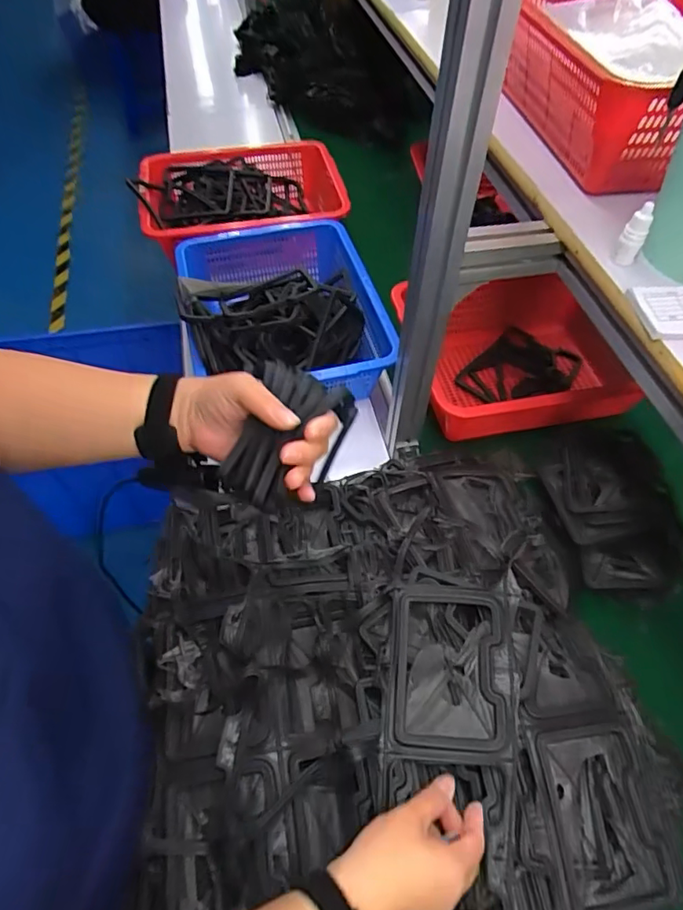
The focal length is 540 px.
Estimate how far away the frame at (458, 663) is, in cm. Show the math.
Edge pixels: (450, 587), (450, 754)
Physical span ≈ 17.2 cm
Span in the image = 754 - 587 = 167 px
Distance = focal length * physical span / span in the image = 540 * 17.2 / 167 = 55.6 cm
